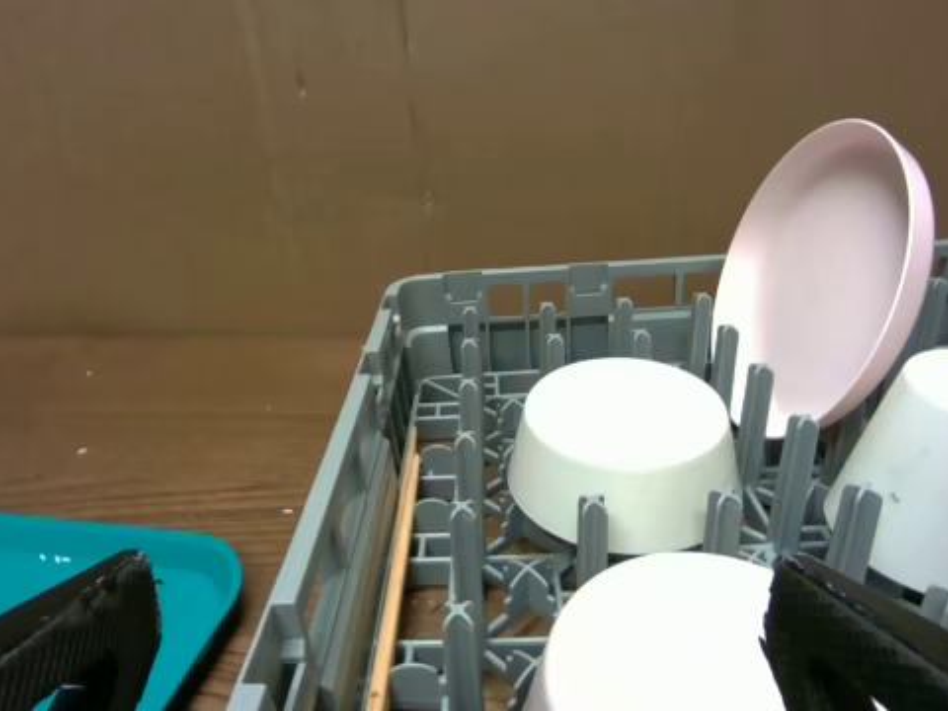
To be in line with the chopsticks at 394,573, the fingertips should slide 3.4 cm to the left.
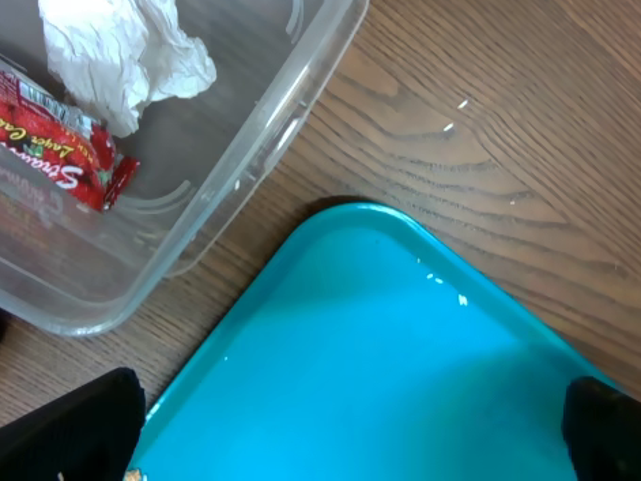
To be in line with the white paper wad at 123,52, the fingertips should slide 9.3 cm to the left.
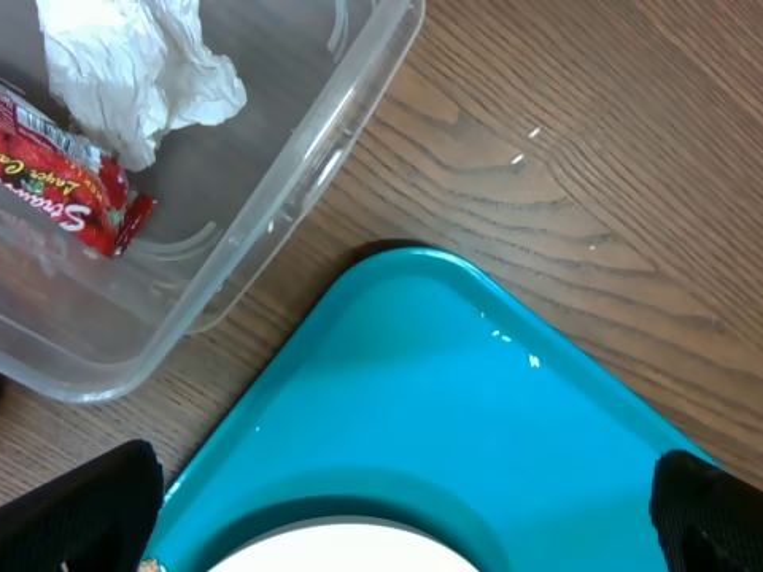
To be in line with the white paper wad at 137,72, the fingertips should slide 9.3 cm to the left.
